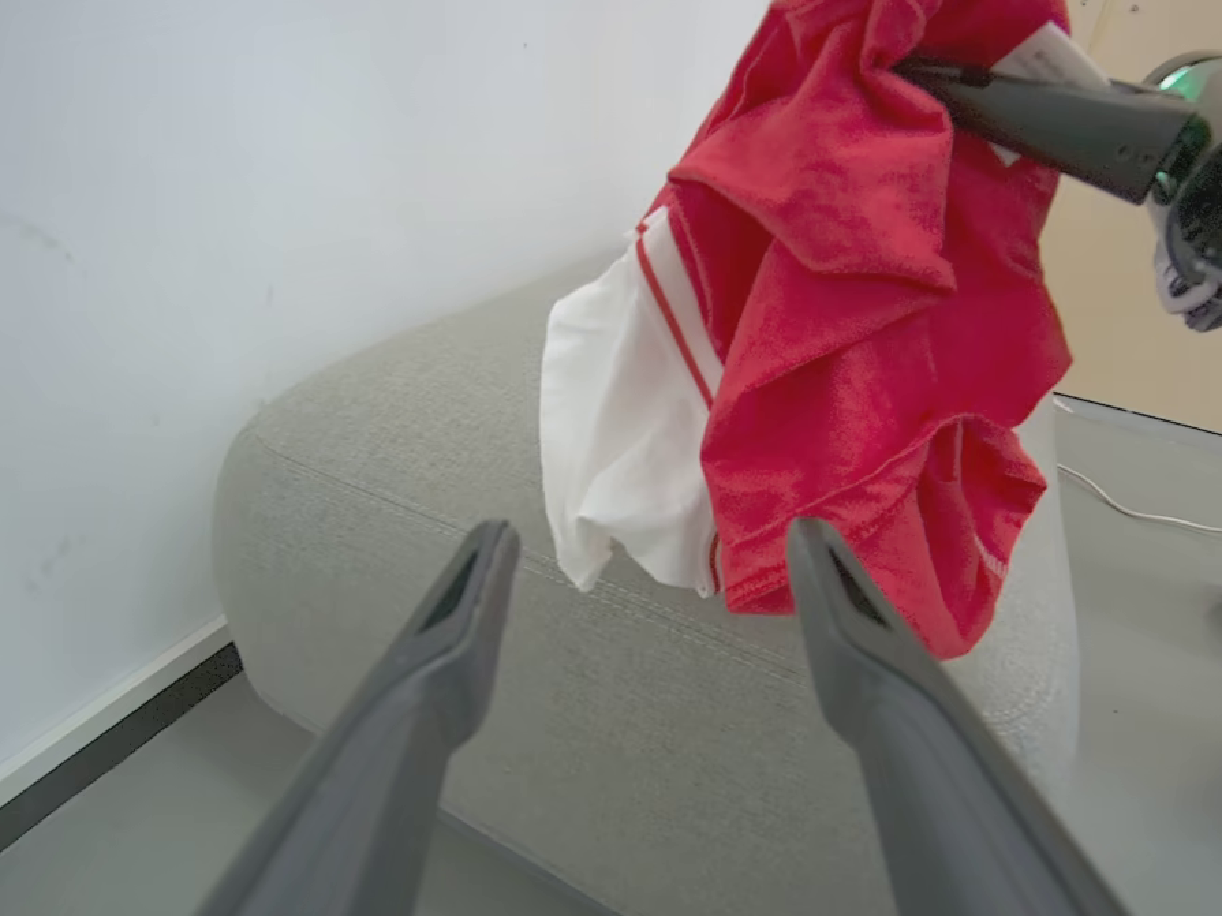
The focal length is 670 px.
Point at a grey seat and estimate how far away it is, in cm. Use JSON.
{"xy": [653, 770], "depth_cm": 33.8}
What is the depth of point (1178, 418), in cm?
146.1
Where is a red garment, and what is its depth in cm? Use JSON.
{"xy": [859, 221], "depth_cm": 16.9}
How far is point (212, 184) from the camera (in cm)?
50.5
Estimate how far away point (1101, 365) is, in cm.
147.1
